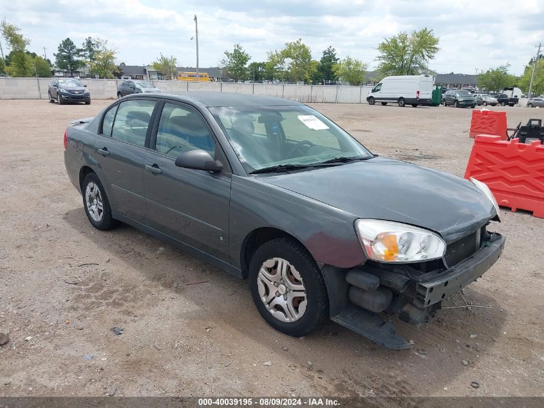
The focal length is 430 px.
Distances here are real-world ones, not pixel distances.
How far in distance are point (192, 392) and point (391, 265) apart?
1472 millimetres

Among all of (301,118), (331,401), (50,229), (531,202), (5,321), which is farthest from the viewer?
(531,202)

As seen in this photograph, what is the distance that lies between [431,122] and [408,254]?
21.6 m

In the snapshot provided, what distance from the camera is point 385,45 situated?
69062 millimetres

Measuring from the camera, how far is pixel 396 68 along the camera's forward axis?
227ft

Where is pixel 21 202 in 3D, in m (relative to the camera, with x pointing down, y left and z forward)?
(-0.03, 3.72, 6.36)

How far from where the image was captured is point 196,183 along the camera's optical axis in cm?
365

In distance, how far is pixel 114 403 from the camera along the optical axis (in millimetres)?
2523

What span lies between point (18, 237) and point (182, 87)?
36537 millimetres

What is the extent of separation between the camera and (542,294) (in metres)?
3.97

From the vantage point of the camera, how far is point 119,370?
2811 millimetres

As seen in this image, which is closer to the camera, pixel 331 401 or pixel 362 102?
pixel 331 401

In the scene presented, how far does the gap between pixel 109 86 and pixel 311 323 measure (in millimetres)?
35720

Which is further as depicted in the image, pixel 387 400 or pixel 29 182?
pixel 29 182

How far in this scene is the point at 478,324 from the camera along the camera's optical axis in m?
3.46

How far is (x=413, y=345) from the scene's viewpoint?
3176mm

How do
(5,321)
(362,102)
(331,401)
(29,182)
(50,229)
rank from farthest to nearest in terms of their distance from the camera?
(362,102)
(29,182)
(50,229)
(5,321)
(331,401)

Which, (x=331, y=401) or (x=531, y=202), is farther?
(x=531, y=202)

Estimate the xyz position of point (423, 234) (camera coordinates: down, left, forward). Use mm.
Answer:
(196, -964, 2721)

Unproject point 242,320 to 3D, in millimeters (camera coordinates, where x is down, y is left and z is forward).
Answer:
(929, 238, 3438)

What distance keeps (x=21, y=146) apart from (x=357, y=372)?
1127cm

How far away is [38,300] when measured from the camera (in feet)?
12.0

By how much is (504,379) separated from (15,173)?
8.48m
